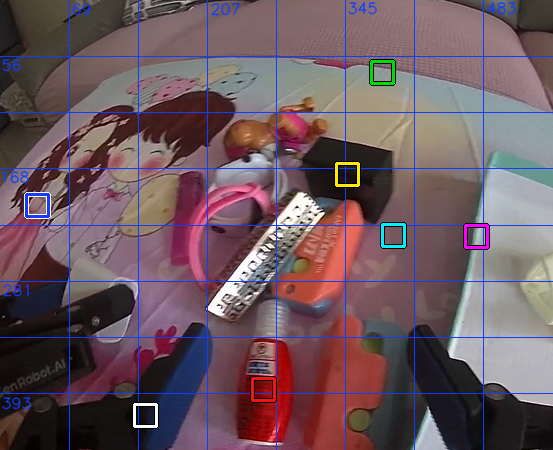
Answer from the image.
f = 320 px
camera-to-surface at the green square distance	311 mm.
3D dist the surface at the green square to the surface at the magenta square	251 mm.
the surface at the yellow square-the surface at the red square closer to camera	The surface at the red square.
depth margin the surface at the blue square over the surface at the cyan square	109 mm.
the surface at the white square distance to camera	65 mm.
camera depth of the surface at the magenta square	135 mm.
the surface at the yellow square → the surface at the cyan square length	48 mm.
